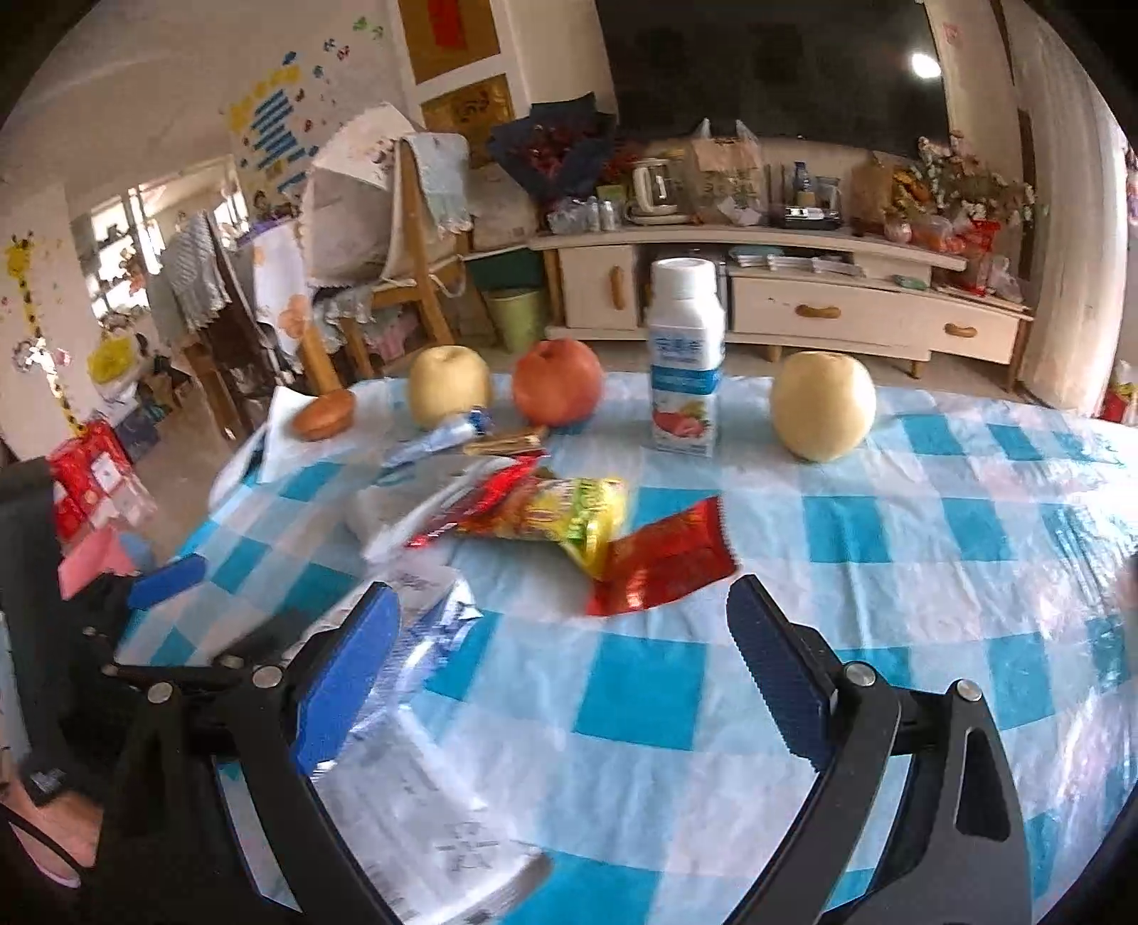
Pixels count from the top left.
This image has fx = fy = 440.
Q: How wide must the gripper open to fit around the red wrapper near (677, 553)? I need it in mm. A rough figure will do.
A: ~41 millimetres.
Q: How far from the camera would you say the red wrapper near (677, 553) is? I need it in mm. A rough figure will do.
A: ~204 millimetres.
